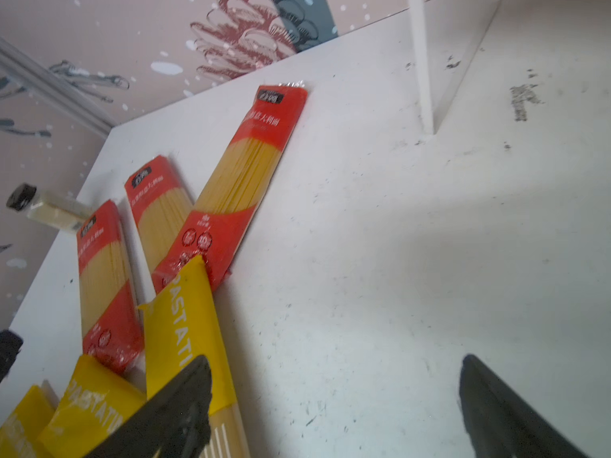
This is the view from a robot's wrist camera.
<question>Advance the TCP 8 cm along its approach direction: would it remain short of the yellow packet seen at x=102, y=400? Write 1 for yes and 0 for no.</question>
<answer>1</answer>
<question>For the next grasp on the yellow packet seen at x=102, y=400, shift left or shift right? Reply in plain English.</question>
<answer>In this image, the yellow packet seen at x=102, y=400 sits on the gripper's left.</answer>
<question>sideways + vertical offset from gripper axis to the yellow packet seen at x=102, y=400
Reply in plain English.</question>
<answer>The alignment correction needed for the yellow packet seen at x=102, y=400 in gripper coordinates is 25.0 cm to the left and 21.0 cm down.</answer>
